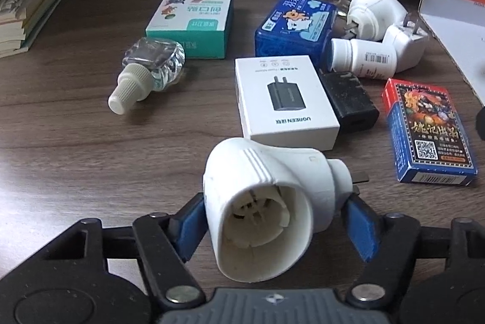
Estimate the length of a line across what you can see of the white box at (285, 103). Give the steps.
Actual size ~ 6.0 cm
Opposite edges: (238, 106), (329, 102)
Apparent size = sqrt((329 - 238)**2 + (106 - 102)**2) = 91 px
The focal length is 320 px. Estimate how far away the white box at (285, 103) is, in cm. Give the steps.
Distance = focal length * actual size / apparent size = 320 * 6.0 / 91 = 21.1 cm
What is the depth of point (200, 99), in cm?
23.8
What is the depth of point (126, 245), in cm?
8.9
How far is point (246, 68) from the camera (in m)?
0.224
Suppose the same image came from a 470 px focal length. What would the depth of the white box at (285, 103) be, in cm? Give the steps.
Distance = focal length * actual size / apparent size = 470 * 6.0 / 91 = 31.0 cm
